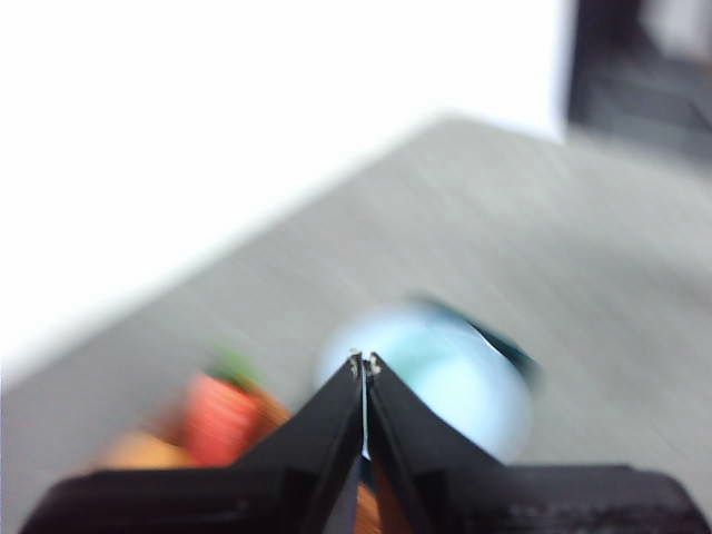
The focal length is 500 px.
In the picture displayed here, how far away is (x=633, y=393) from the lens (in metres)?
0.560

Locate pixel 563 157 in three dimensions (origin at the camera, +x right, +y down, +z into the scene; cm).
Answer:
(37.0, -20.6, 94.4)

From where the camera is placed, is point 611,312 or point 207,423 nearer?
point 207,423

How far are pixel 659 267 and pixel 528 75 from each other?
2.328 feet

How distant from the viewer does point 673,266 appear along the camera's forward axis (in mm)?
703

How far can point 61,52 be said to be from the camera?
559 mm

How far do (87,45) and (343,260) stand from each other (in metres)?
0.428

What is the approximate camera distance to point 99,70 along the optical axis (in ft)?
1.951

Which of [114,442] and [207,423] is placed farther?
[114,442]

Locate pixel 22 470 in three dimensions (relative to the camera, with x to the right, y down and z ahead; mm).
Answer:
(-382, 226, 564)

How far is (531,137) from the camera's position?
39.90 inches

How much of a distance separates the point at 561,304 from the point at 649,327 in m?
0.104

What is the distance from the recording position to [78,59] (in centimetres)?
57.4

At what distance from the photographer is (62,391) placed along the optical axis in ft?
2.137

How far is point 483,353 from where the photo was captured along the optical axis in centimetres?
61.7

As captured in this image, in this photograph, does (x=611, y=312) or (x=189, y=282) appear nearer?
(x=611, y=312)

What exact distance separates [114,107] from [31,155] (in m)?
0.109

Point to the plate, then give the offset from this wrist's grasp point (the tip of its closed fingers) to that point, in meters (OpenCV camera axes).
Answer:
(446, 379), offset (0.097, 0.105, 0.462)
